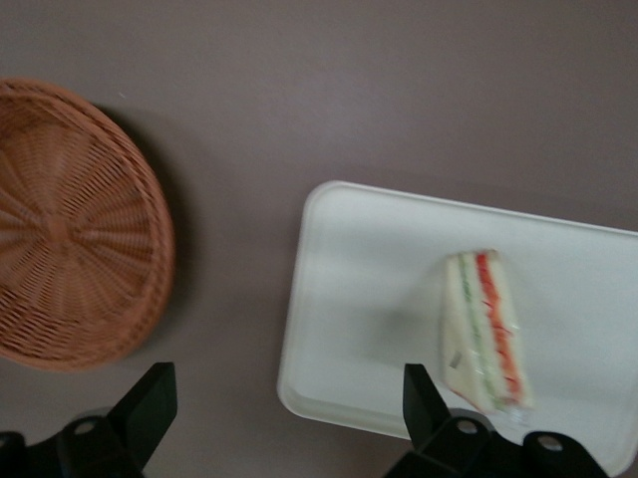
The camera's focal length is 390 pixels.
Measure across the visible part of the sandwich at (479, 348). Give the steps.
Physical span ≈ 14.8 cm
Opposite edges: (460, 253), (493, 412)
Span in pixels = √((493 - 460)² + (412 - 253)²) = 162 px
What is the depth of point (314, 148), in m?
0.38
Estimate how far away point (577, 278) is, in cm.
37.7
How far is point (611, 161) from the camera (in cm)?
35.3
